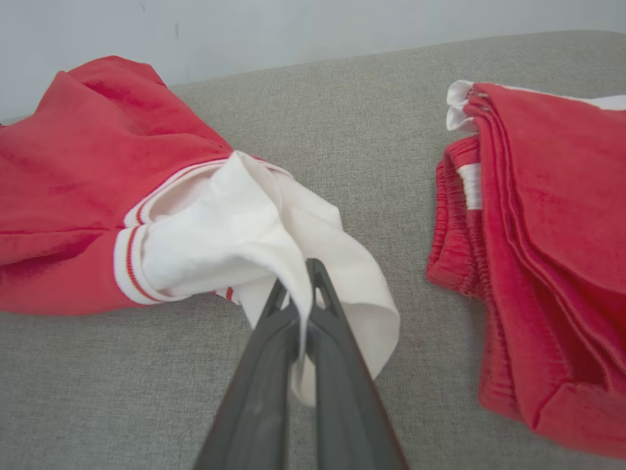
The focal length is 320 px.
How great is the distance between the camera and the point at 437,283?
140 millimetres

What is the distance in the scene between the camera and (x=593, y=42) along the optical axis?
27.8 centimetres

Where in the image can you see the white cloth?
(236, 229)

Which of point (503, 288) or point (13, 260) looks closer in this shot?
point (503, 288)

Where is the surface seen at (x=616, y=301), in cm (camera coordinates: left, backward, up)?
(-8.8, -9.1, -1.9)

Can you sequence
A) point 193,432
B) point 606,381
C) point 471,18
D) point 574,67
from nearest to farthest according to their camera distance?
1. point 606,381
2. point 193,432
3. point 574,67
4. point 471,18

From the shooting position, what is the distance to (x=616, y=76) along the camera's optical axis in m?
0.238

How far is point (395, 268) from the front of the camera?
15.9 cm

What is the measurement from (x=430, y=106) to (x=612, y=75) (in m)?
0.151

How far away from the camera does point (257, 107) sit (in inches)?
10.50

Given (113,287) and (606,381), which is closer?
(606,381)

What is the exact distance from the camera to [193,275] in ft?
0.369

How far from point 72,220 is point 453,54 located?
0.313m

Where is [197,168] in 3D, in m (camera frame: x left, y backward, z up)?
(0.048, -0.132, 0.027)

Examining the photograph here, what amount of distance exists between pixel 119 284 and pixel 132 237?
18 millimetres

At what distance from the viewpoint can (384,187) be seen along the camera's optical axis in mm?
190

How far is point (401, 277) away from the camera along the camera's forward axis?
157 millimetres

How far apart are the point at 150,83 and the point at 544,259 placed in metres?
0.242
